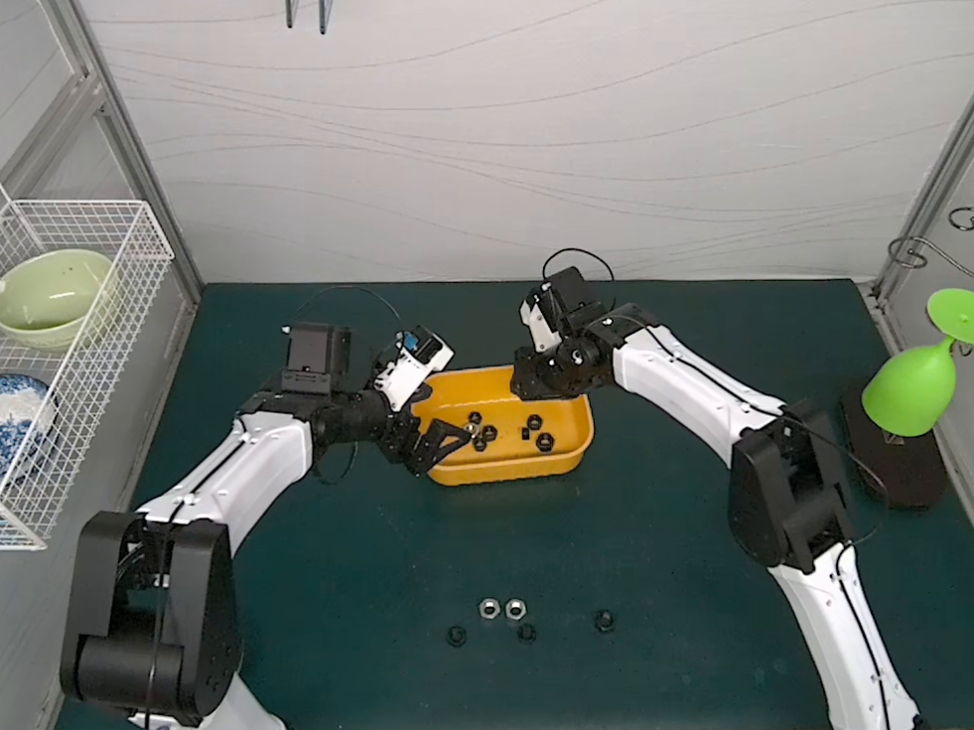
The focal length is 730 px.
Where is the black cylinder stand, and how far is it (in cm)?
(921, 470), 99.8 cm
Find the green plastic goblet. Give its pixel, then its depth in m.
(910, 392), 0.803 m
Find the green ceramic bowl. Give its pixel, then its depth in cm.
(42, 300), 73.2 cm
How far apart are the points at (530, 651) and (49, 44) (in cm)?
94.3
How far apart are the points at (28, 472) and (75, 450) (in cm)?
6.4
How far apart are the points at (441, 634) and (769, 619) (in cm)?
38.6
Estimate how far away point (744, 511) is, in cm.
62.9
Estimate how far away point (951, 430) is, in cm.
111.6
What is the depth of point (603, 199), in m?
1.207
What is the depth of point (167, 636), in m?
0.460
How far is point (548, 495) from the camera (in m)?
0.998
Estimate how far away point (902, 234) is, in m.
1.179
